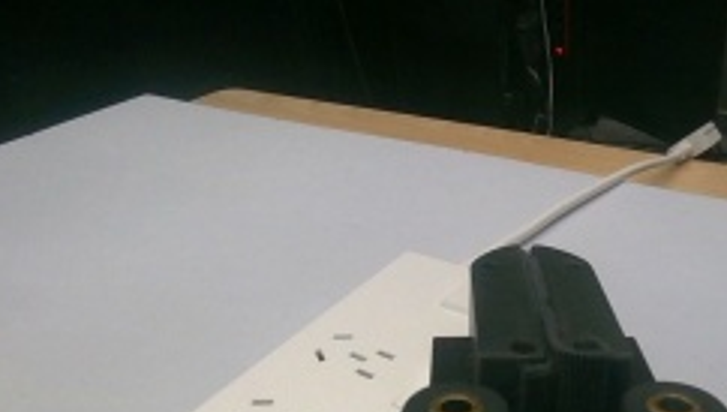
**Question:** Does the camera see the surface at <446, 407> at a greater distance than the surface at <497, 106>?
[1] No [2] Yes
**Answer:** 1

**Question:** does the surface at <307, 64> exceed 700 mm in distance from the camera
[1] No [2] Yes
**Answer:** 2

**Question:** Determine whether the surface at <235, 374> is located at a distance greater than 100 mm from the camera.
[1] No [2] Yes
**Answer:** 2

**Question:** Depth ordering question: the surface at <46, 100> in front of the surface at <461, 100> relative to the camera?
[1] Yes [2] No
**Answer:** 1

